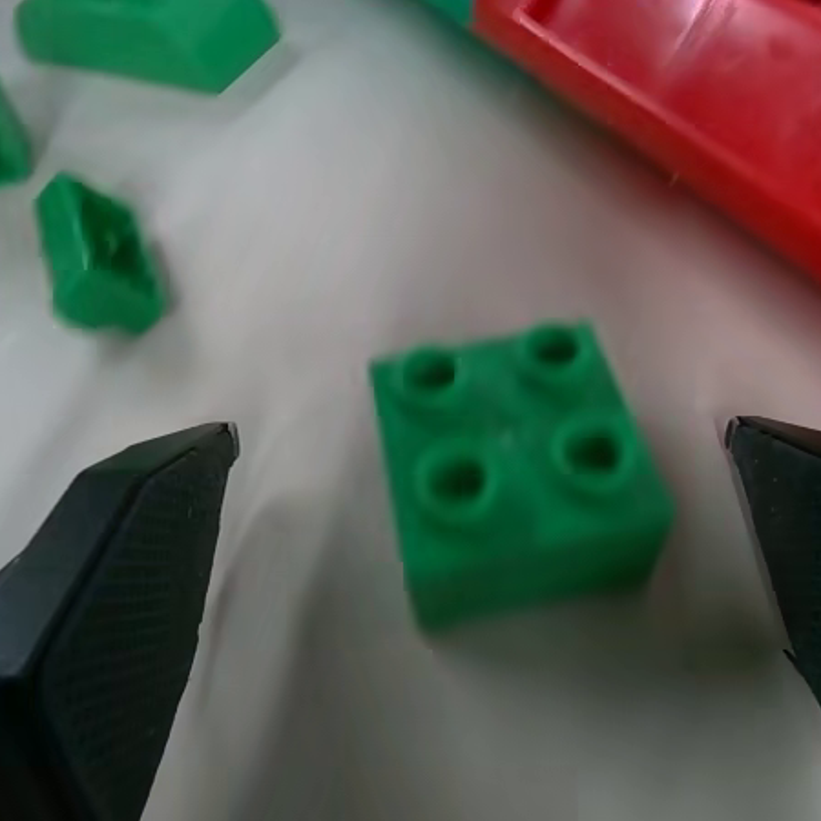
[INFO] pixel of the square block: (519, 471)
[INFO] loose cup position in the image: not in view
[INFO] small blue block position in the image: not in frame
